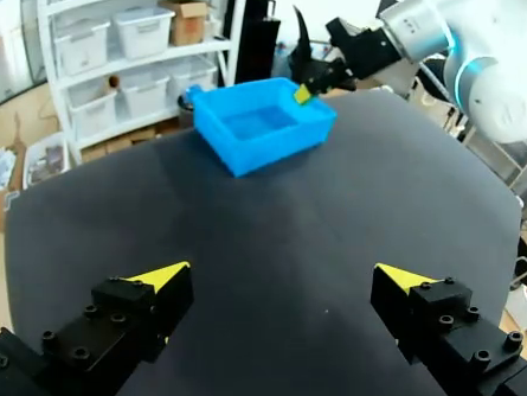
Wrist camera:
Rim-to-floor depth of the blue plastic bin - 6.8 cm
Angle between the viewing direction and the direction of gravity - 40°
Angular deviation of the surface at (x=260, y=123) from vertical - 87°
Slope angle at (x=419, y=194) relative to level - 0°
